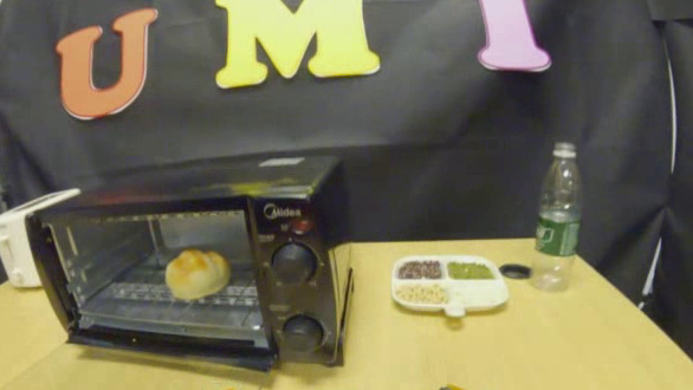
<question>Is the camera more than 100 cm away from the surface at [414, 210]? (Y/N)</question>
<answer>N</answer>
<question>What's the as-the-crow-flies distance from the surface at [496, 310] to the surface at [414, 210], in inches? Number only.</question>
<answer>16.2</answer>
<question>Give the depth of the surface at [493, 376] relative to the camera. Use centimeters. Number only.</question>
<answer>31.3</answer>
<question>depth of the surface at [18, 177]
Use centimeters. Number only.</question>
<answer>85.2</answer>
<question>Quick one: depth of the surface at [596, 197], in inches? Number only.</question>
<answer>30.2</answer>
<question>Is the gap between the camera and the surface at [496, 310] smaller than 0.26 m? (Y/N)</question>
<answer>N</answer>
